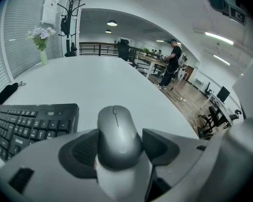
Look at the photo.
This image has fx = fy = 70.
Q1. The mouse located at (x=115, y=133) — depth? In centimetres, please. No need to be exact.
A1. I'd estimate 8 cm.

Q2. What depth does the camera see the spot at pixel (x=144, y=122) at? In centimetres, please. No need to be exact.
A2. About 15 cm.

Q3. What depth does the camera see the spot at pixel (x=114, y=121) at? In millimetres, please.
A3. Its depth is about 91 mm.

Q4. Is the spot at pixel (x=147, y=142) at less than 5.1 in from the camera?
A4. yes

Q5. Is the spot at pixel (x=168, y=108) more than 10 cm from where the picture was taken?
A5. yes

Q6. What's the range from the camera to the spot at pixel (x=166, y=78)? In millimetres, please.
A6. 1852 mm, roughly.

